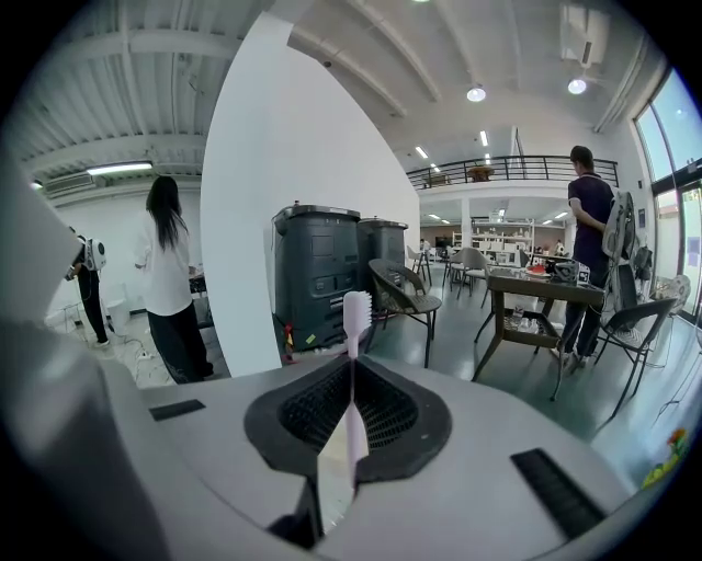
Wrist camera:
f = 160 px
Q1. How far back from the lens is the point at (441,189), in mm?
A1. about 4676 millimeters

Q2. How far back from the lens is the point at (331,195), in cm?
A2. about 172.7 centimeters

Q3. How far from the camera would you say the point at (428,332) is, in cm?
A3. about 94.9 centimeters

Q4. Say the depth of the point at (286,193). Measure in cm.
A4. about 137.3 centimeters

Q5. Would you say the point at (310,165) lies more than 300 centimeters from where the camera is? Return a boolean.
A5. false

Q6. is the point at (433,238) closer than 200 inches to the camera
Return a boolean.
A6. false

